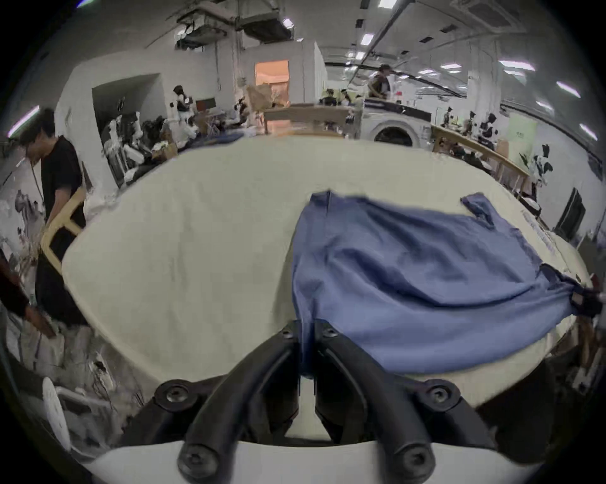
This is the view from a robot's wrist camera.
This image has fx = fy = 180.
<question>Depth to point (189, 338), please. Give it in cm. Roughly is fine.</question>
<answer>15cm</answer>
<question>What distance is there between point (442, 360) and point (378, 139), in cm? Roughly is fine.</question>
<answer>154cm</answer>
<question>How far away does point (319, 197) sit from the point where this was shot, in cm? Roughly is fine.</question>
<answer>33cm</answer>
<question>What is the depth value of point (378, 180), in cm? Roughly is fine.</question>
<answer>44cm</answer>
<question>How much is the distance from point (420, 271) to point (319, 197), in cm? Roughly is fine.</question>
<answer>21cm</answer>
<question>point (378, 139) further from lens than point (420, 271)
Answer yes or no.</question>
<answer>yes</answer>
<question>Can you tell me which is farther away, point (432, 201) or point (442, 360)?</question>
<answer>point (432, 201)</answer>
